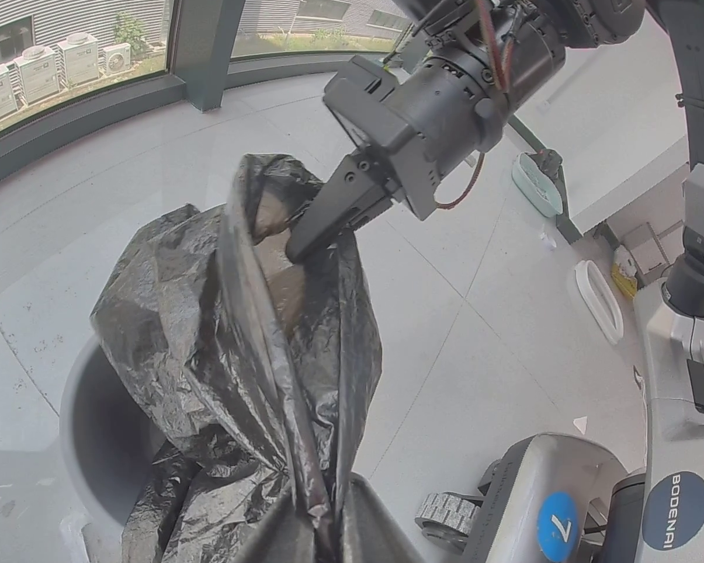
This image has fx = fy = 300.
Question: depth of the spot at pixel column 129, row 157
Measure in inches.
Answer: About 21.2 in from the camera.

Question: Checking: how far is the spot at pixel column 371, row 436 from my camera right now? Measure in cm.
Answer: 50.8 cm from the camera.

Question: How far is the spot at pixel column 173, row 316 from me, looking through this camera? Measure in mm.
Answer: Maybe 107 mm.

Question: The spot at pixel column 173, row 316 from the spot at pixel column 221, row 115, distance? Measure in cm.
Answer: I'd say 82.5 cm.

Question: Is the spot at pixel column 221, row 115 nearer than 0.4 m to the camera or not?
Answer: No

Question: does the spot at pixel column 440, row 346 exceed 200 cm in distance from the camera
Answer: No

